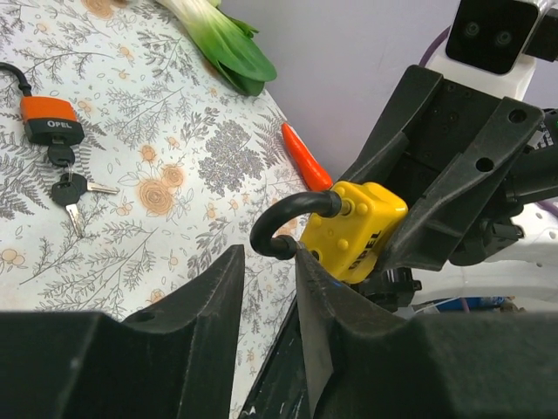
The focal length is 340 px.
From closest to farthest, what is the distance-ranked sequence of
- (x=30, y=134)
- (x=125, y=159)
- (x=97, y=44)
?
1. (x=30, y=134)
2. (x=125, y=159)
3. (x=97, y=44)

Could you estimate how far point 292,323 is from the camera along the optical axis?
0.478 meters

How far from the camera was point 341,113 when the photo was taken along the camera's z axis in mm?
671

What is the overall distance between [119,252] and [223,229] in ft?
0.474

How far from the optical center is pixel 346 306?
0.269ft

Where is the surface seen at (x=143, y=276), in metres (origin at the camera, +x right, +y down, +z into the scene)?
(-0.131, 0.065, 0.347)

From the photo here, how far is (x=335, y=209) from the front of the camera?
128 millimetres

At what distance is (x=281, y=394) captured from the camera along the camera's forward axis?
1.368 feet

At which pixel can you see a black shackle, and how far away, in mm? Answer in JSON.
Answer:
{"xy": [23, 84], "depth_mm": 317}

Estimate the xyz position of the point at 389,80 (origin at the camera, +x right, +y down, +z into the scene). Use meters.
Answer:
(0.209, -0.235, 0.607)

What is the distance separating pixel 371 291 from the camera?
0.455 meters

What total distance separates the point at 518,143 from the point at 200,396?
0.187 metres

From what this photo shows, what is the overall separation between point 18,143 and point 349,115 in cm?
54.0

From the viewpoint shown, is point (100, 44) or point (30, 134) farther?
point (100, 44)

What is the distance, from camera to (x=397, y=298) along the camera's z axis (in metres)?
0.454

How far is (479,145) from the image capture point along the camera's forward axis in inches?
6.90

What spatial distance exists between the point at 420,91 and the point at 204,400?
7.78 inches

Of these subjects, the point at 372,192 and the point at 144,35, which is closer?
the point at 372,192
